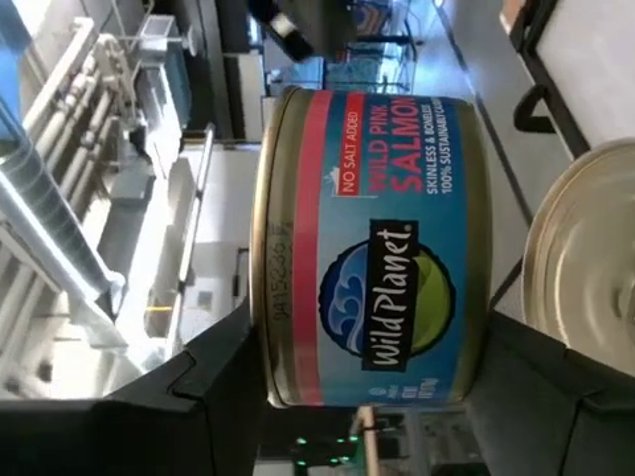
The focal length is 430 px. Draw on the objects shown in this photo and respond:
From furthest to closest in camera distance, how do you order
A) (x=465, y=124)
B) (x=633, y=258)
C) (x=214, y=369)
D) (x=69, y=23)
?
(x=69, y=23) > (x=633, y=258) > (x=465, y=124) > (x=214, y=369)

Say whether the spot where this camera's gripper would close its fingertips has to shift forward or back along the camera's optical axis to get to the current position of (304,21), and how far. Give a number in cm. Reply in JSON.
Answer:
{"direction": "forward", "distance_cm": 16.3}

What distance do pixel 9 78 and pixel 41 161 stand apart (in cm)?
41.8

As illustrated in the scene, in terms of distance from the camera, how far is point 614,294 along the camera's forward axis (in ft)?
0.396

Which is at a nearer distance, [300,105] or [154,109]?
[300,105]

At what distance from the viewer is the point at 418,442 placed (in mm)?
2627

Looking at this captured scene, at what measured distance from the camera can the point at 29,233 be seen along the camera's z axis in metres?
2.345

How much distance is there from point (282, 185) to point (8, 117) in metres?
2.400

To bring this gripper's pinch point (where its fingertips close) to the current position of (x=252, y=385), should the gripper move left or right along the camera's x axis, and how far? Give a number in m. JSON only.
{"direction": "left", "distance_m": 0.023}

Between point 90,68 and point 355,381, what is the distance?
4.066 meters

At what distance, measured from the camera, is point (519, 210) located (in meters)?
2.396

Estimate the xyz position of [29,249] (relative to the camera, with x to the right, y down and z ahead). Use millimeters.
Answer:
(-1744, 69, 2577)

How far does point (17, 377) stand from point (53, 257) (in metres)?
0.791

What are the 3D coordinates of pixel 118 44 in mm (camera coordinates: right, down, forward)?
(-1704, -1658, 3655)

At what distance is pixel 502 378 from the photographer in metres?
0.076

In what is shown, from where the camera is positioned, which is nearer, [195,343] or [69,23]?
[195,343]

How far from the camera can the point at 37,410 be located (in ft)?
0.115

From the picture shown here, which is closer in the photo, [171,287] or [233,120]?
[171,287]

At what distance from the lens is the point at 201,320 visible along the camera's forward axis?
4.108m

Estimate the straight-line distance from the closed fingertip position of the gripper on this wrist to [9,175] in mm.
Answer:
2482

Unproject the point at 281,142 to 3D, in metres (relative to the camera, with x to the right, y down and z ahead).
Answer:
(-0.007, -0.019, 0.086)

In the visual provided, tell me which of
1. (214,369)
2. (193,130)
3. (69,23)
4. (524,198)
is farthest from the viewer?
(193,130)

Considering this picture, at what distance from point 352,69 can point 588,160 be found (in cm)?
496.0

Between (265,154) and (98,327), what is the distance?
3441 millimetres

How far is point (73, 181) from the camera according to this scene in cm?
320.3

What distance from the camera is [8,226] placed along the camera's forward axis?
8.078 ft

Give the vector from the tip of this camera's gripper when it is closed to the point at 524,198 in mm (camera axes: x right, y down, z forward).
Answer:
(1116, -232, 2207)
